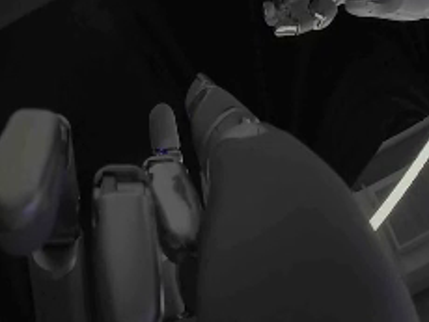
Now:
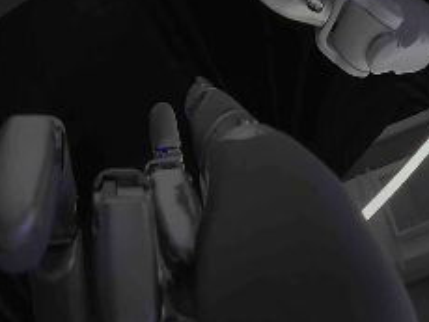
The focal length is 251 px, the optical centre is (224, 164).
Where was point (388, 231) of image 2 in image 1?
[389, 246]
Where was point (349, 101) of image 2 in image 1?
[346, 122]
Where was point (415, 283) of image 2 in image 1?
[418, 295]
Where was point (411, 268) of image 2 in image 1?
[414, 280]
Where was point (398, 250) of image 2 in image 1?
[399, 263]
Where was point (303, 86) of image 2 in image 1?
[299, 112]
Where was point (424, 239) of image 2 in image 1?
[426, 249]
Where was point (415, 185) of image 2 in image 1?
[412, 196]
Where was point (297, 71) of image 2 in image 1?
[293, 97]
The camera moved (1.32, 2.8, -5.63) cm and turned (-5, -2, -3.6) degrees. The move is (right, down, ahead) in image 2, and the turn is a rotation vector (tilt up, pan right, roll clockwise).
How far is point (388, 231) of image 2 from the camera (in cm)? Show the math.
In image 1: (389, 246)
Lens distortion: too large to triangulate
Depth by eye ≈ 213.7 cm
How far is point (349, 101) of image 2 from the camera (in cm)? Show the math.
In image 1: (346, 122)
Lens distortion: too large to triangulate
Depth by eye ≈ 99.3 cm
